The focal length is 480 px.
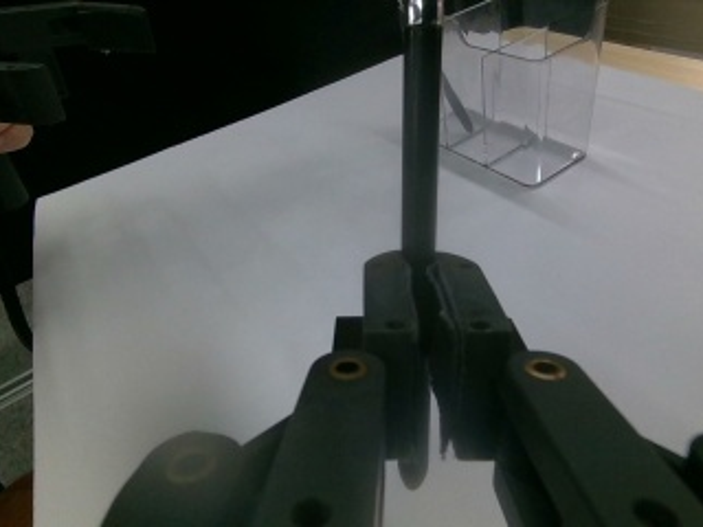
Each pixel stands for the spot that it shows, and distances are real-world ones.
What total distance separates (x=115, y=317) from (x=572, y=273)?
0.894ft

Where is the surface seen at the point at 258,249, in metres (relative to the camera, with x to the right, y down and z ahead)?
(-0.062, -0.010, 0.325)

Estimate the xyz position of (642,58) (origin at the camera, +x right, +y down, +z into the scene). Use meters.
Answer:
(0.292, -0.206, 0.461)

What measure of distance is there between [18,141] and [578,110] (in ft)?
1.099

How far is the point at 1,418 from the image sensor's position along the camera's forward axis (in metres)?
1.222

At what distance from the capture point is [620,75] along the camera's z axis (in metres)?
0.394

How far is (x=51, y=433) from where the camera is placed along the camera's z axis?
24.7 centimetres

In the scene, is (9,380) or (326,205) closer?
(326,205)

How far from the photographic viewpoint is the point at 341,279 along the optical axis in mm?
283

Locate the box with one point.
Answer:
(523, 88)

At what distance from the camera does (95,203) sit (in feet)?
1.409

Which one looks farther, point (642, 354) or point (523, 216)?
point (523, 216)

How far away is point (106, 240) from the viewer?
0.378 meters

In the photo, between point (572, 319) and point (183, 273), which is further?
point (183, 273)

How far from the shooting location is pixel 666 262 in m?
0.239

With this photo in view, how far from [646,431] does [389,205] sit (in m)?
0.203

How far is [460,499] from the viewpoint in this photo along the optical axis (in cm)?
17.9

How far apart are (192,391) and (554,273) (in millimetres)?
199

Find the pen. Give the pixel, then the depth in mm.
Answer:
(418, 165), 82 mm
